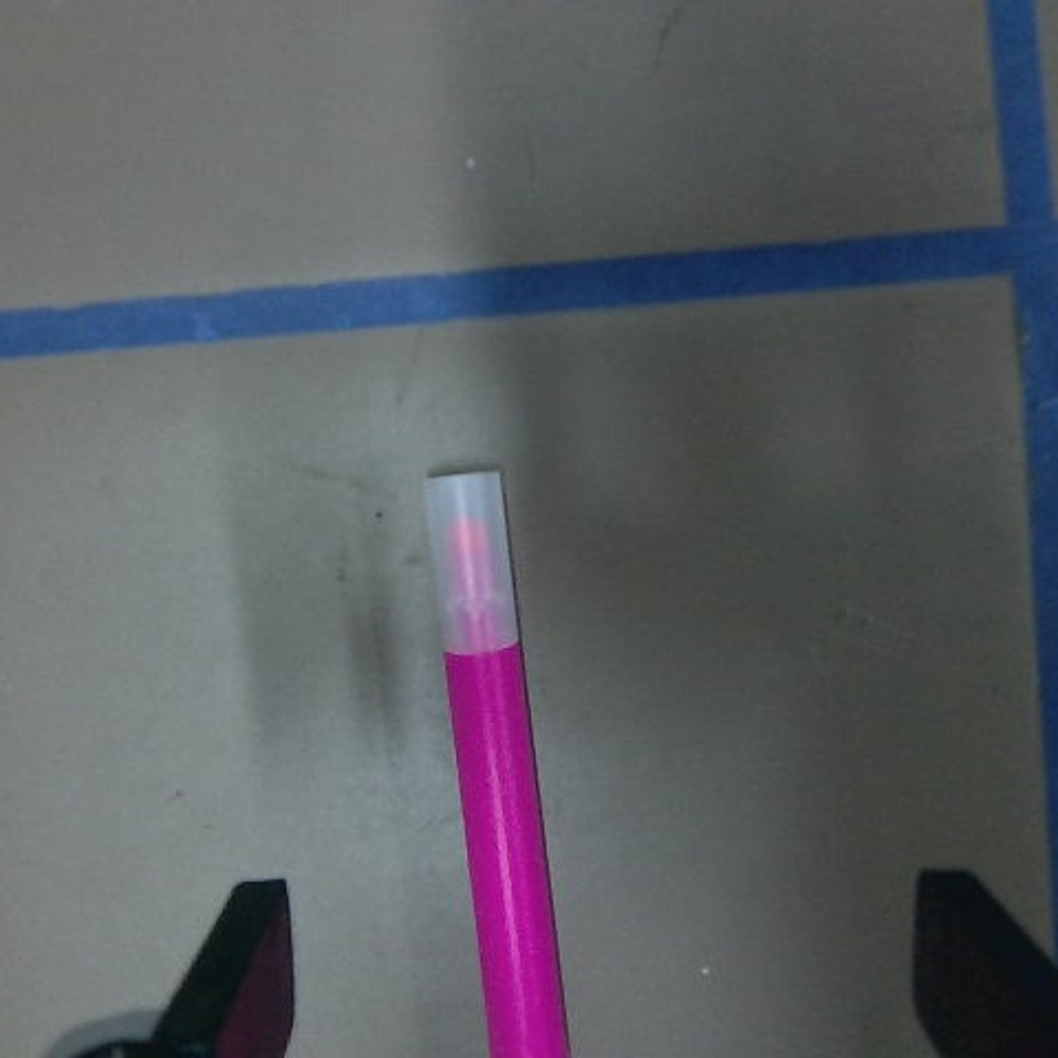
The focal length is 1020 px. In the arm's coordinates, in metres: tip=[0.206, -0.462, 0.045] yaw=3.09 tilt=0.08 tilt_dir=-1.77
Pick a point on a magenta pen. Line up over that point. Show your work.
Magenta pen: pixel (508, 869)
Going straight down, the gripper lands at: (575, 794)
Offset right in the image ≈ -0.015 m
Offset up in the image ≈ -0.012 m
Image right, in the arm's axes = (cos(yaw), sin(yaw)) = (cos(3.09), sin(3.09)) = (-0.999, 0.052)
Image up, in the arm's axes = (-sin(yaw), cos(yaw)) = (-0.052, -0.999)
Move = offset right * image right + offset up * image up = -0.015 * (-0.999, 0.052) + (-0.012) * (-0.052, -0.999) = (0.016, 0.011) m
Target = tip + move = (0.206, -0.462) + (0.016, 0.011) = (0.222, -0.451) m
Distance to move = sqrt(0.016^2 + 0.011^2) = 0.019 m
Lined up before the move (within 0.02 m)? 0.019 < 0.02, so yes
